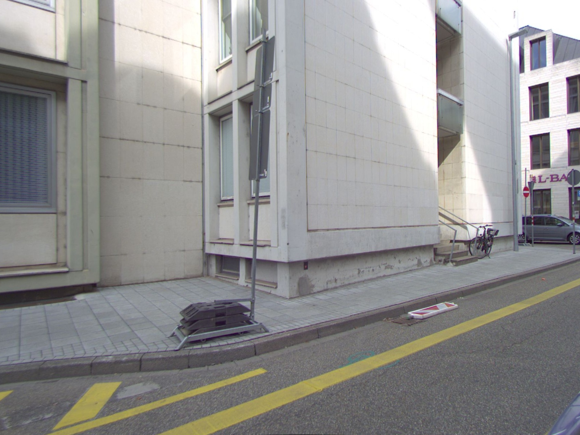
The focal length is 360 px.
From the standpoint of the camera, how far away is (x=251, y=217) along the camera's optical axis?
7774 millimetres

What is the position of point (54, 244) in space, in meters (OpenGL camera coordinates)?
(-4.45, -0.49, -6.98)

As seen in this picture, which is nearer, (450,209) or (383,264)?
(383,264)

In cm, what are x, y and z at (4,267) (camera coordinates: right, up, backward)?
(-504, -85, -656)

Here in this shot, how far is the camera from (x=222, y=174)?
8.75 m

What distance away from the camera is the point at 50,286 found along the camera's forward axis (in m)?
6.64

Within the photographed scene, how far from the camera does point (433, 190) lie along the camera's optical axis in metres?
10.1

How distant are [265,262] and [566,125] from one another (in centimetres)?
2817

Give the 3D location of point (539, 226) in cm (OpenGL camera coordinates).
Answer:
(1432, -47, -2010)

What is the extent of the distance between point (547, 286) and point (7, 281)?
34.9 feet

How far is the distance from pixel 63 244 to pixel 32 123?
229 cm

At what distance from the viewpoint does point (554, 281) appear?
27.5 feet

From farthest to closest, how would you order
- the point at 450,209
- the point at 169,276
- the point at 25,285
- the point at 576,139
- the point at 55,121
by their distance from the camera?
1. the point at 576,139
2. the point at 450,209
3. the point at 169,276
4. the point at 55,121
5. the point at 25,285

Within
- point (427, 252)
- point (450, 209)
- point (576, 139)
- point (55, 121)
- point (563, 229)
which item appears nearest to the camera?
point (55, 121)

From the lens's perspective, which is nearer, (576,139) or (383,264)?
(383,264)

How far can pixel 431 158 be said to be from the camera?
10061mm

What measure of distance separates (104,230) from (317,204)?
4469 millimetres

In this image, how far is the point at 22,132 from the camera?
6.86 meters

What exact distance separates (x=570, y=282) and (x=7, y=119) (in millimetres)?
12130

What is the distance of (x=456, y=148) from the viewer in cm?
1196

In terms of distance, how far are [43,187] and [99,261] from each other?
1.70 meters

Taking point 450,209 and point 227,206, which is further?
point 450,209

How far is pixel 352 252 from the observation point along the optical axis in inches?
300
